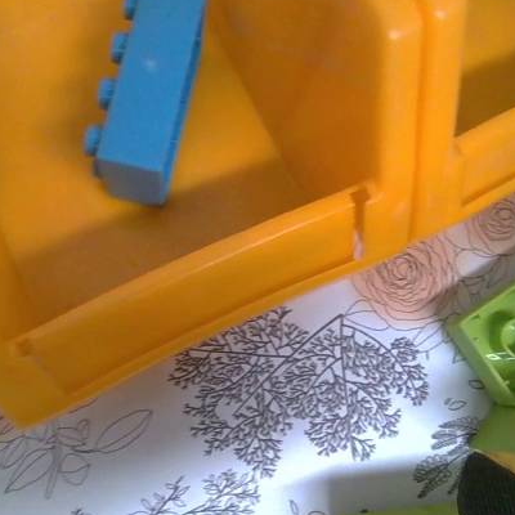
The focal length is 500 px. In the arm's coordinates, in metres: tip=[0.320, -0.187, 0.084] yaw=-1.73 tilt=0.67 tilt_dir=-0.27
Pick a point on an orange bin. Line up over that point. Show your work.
Orange bin: pixel (362, 115)
Going straight down, the gripper lands at: (195, 448)
Offset right in the picture ~ 0.038 m
Offset up in the picture ~ 0.082 m
Picture right, in the arm's axes = (cos(yaw), sin(yaw)) = (cos(-1.73), sin(-1.73)) = (-0.159, -0.987)
Picture up, in the arm's axes = (-sin(yaw), cos(yaw)) = (0.987, -0.159)
Move = offset right * picture right + offset up * picture up = 0.038 * (-0.159, -0.987) + 0.082 * (0.987, -0.159) = (0.075, -0.051) m
New position = tip + move = (0.320, -0.187) + (0.075, -0.051) = (0.395, -0.238) m
Distance to move = sqrt(0.075**2 + (-0.051)**2) = 0.091 m
Lined up to begin with (within 0.02 m)? 0.091 >= 0.02, so no
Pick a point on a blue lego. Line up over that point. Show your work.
Blue lego: pixel (133, 147)
Going straight down, the gripper lands at: (195, 448)
Offset right in the picture ~ -0.019 m
Offset up in the picture ~ 0.084 m
Picture right, in the arm's axes = (cos(yaw), sin(yaw)) = (cos(-1.73), sin(-1.73)) = (-0.159, -0.987)
Picture up, in the arm's axes = (-sin(yaw), cos(yaw)) = (0.987, -0.159)
Move = offset right * picture right + offset up * picture up = -0.019 * (-0.159, -0.987) + 0.084 * (0.987, -0.159) = (0.086, 0.005) m
New position = tip + move = (0.320, -0.187) + (0.086, 0.005) = (0.406, -0.182) m
Distance to move = sqrt(0.086**2 + 0.005**2) = 0.086 m
Lined up to begin with (within 0.02 m)? 0.086 >= 0.02, so no
